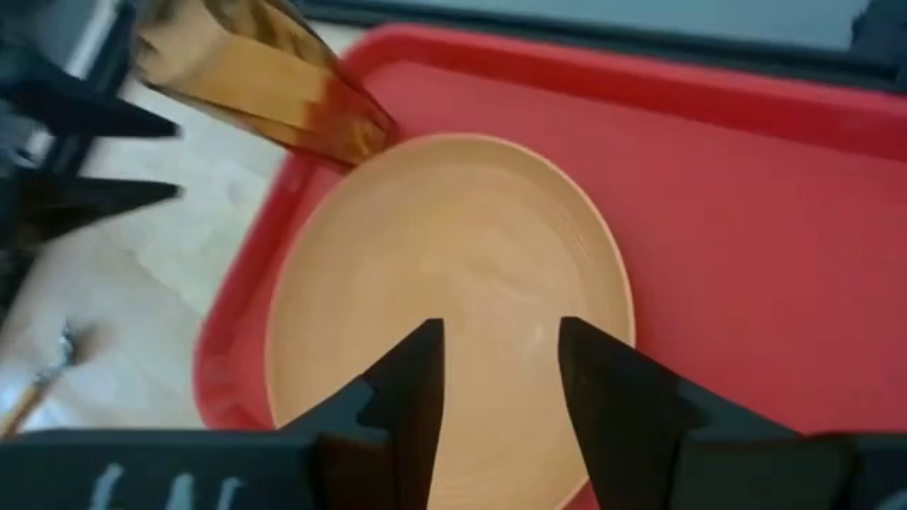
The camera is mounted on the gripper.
Operator: In a top-bottom mirrored copy of this photo, which side shows the tray near [739, 169], left or right?
Robot: Right
Operator: Which vertical rule-of-thirds line is the tray near [739, 169] nearer to: right or left?
Robot: Right
